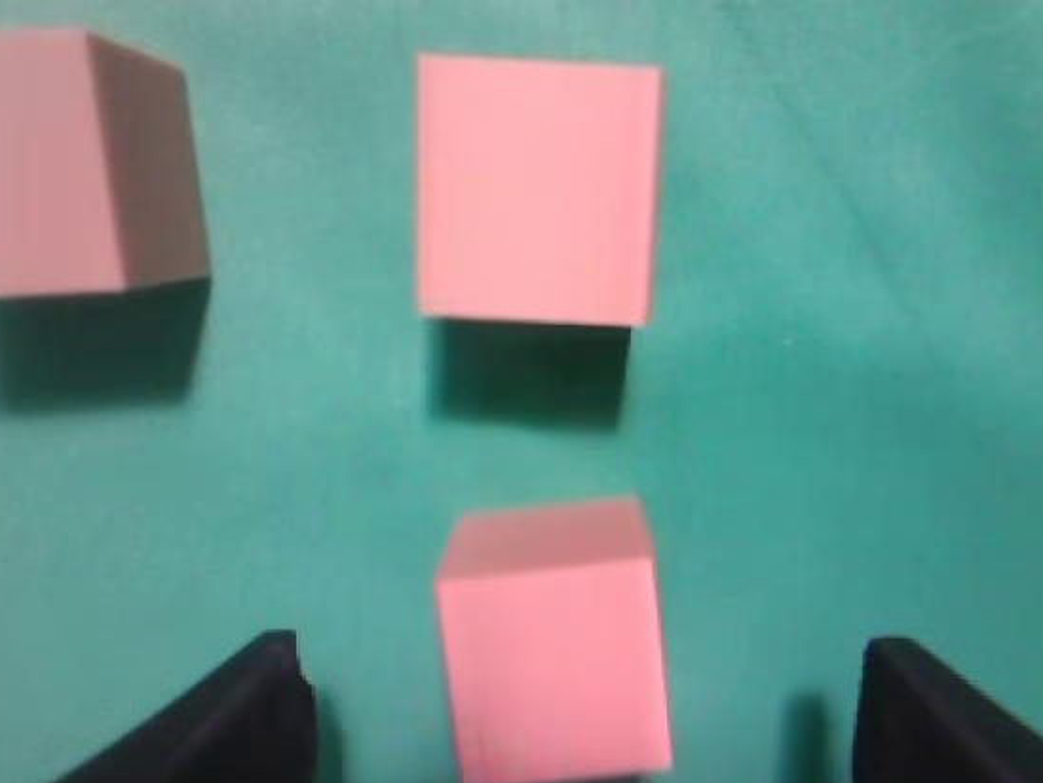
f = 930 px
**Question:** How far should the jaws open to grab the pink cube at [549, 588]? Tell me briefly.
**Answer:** I'd say 2.8 cm.

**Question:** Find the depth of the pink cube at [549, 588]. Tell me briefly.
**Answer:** The depth is 12.0 cm.

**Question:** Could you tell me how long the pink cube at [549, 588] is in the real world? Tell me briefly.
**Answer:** It comes to about 4.0 cm.

